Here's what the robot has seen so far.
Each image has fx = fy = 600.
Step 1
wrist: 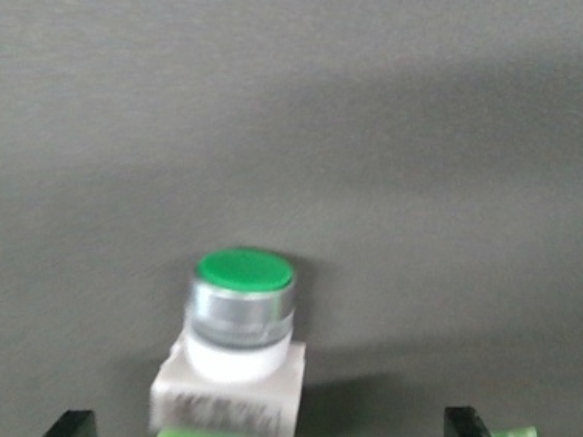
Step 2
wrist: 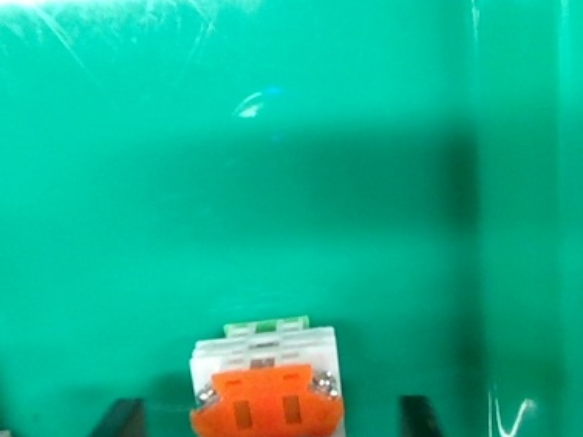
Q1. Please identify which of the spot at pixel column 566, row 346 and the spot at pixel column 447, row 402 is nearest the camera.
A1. spot at pixel column 566, row 346

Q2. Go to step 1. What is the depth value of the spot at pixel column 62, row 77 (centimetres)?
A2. 15.9

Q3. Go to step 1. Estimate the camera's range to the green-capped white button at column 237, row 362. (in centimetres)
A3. 15.2

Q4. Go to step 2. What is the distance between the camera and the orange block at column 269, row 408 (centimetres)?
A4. 14.7

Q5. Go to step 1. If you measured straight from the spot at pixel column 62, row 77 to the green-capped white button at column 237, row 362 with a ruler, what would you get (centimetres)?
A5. 8.7

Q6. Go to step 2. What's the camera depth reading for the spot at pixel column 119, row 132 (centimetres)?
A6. 15.6

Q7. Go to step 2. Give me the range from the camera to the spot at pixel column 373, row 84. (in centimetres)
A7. 15.2

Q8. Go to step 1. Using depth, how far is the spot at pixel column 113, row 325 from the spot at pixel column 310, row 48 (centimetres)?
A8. 9.9

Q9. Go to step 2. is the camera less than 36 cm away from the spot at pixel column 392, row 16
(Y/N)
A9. Y

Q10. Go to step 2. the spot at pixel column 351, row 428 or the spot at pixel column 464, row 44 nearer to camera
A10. spot at pixel column 464, row 44

